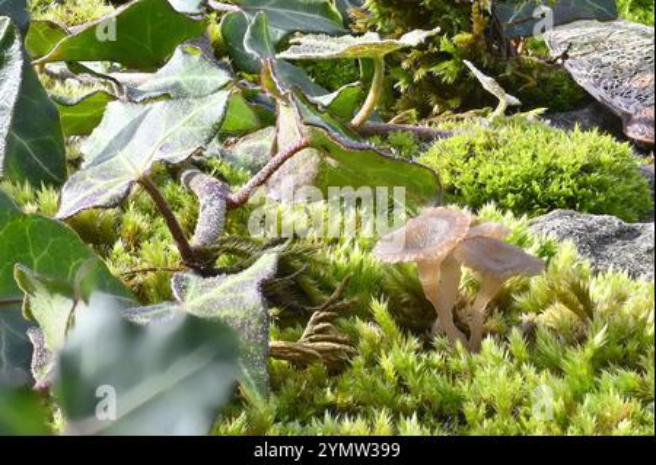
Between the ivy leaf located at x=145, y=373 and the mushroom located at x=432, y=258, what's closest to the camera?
The ivy leaf.
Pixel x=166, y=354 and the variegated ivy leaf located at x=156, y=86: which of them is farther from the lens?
The variegated ivy leaf located at x=156, y=86.
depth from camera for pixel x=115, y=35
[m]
Around 0.415m.
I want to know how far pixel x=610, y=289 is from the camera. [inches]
Around 12.6in.
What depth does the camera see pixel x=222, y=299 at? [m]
Around 0.290m.
